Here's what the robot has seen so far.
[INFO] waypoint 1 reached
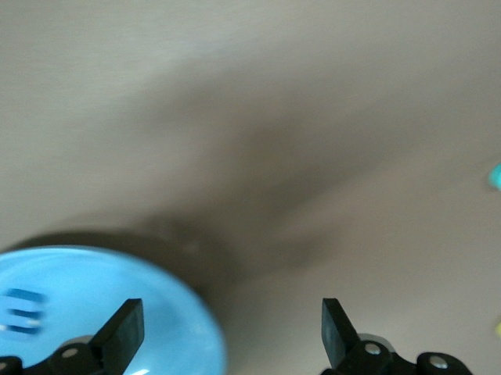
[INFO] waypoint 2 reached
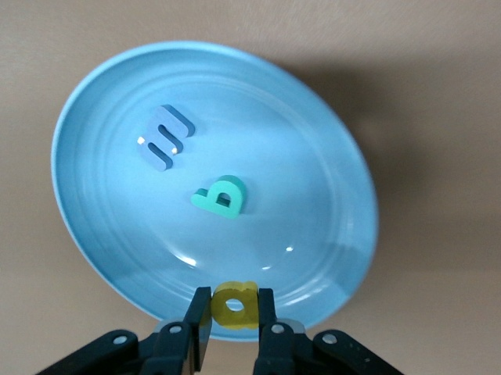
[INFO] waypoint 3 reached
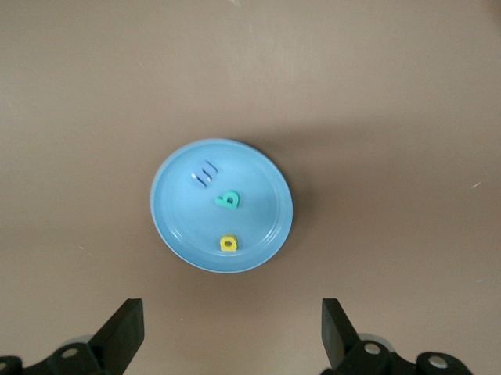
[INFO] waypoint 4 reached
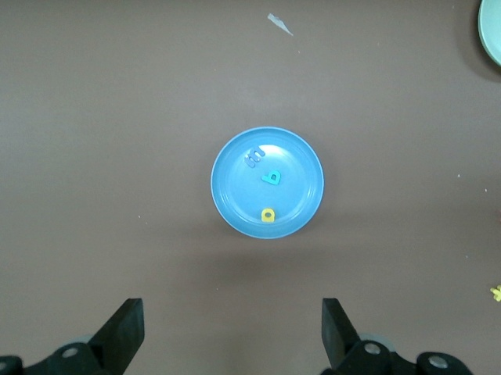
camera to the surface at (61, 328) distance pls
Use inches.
In this image, the depth of the surface at (61, 328) is roughly 23.5 inches.
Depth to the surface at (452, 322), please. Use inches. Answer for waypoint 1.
Along the camera's viewing axis, the surface at (452, 322) is 11.0 inches out.
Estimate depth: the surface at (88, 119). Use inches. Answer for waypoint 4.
The surface at (88, 119) lies at roughly 21.6 inches from the camera.
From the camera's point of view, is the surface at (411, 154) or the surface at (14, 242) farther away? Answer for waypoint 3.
Between the surface at (14, 242) and the surface at (411, 154), the more distant from the lens is the surface at (14, 242).
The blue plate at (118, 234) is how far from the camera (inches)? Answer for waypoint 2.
The blue plate at (118, 234) appears at a camera distance of 8.4 inches.
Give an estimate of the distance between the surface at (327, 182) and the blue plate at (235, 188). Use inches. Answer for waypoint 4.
The actual distance between the surface at (327, 182) and the blue plate at (235, 188) is close to 6.5 inches.
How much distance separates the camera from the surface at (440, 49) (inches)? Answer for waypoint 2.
The estimated depth of the surface at (440, 49) from the camera is 5.5 inches.
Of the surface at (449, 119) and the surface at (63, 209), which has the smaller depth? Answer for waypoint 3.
Comparing the surface at (449, 119) with the surface at (63, 209), the nearer to the camera is the surface at (449, 119).
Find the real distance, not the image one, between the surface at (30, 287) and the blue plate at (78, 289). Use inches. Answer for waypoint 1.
The segment joining the surface at (30, 287) and the blue plate at (78, 289) has a length of 1.2 inches.
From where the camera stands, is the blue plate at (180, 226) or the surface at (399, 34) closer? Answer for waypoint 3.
Looking at the blue plate at (180, 226) and the surface at (399, 34), what sits nearer the lens is the surface at (399, 34).
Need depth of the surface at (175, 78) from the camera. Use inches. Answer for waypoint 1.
The distance from the camera to the surface at (175, 78) comes out to 7.1 inches.
